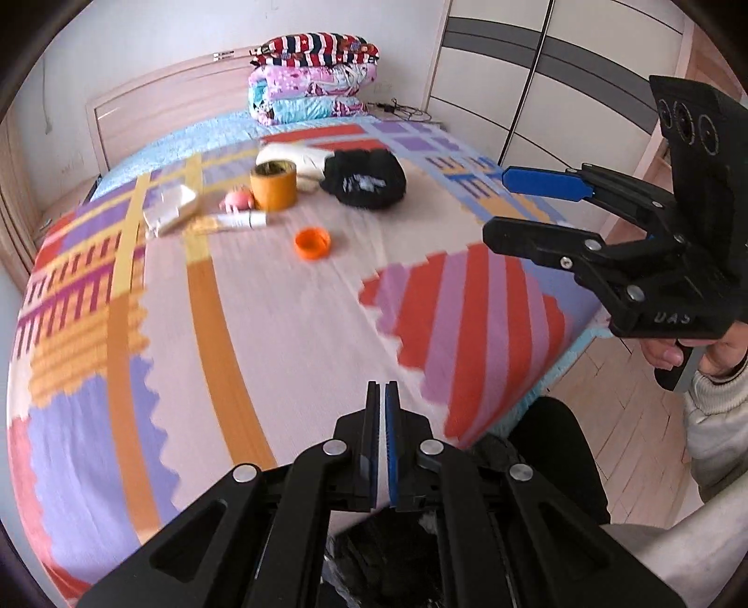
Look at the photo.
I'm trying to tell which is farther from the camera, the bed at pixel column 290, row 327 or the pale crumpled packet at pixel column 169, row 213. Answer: pale crumpled packet
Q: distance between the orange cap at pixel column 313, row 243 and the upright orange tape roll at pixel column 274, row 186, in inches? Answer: 3.0
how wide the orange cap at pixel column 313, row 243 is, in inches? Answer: 1.2
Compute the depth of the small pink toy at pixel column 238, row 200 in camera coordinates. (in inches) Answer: 9.4
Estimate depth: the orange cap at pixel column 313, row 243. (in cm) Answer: 23.4
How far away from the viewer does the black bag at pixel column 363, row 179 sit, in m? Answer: 0.240
